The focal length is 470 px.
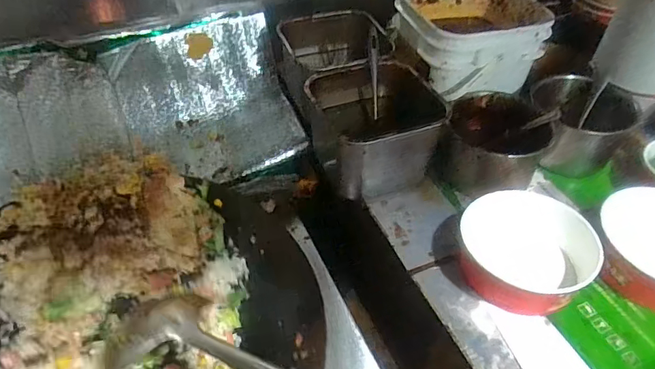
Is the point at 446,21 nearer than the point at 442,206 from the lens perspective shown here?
No

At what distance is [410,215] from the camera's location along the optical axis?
0.685 m

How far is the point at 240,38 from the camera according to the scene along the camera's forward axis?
907 millimetres

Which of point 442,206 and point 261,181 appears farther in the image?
point 261,181

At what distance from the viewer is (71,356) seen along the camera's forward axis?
495mm

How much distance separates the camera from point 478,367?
0.520 m

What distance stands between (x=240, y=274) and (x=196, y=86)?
1.547ft

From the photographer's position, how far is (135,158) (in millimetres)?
533

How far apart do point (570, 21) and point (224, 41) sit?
0.784m

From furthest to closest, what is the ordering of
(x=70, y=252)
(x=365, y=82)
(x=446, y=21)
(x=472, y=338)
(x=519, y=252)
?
(x=446, y=21) > (x=365, y=82) > (x=519, y=252) > (x=472, y=338) > (x=70, y=252)

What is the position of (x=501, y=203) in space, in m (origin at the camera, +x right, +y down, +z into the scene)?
(0.265, 0.030, 0.722)

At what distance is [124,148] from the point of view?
539 millimetres

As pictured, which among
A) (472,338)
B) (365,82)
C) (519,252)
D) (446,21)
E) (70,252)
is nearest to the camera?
(70,252)

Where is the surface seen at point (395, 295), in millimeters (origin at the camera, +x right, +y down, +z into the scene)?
(94, 151, 647)

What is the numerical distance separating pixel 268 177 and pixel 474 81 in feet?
1.197

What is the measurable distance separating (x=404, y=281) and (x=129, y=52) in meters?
0.629

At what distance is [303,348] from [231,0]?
26.55 inches

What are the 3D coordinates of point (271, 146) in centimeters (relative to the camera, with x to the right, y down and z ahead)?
(-9.7, -6.5, 82.0)

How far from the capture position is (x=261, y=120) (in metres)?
0.899

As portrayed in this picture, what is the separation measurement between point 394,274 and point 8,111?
0.721 meters

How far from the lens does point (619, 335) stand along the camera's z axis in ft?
1.797

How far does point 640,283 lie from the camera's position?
0.562m
